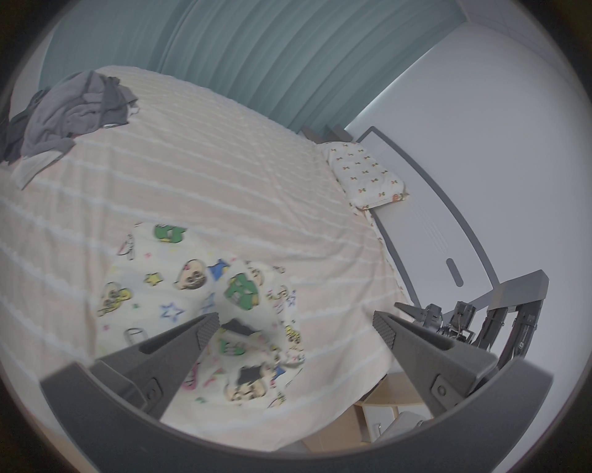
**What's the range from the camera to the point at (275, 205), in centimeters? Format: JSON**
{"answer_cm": 44}

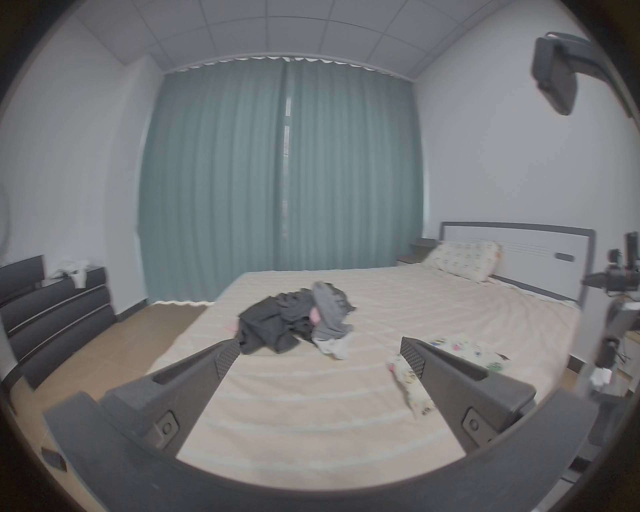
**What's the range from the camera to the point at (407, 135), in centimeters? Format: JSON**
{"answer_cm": 171}

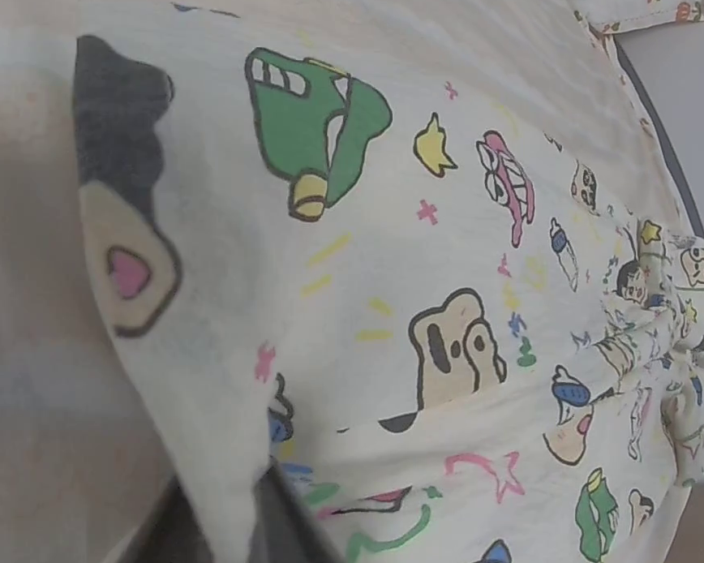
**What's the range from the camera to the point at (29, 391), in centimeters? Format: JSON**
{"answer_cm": 6}

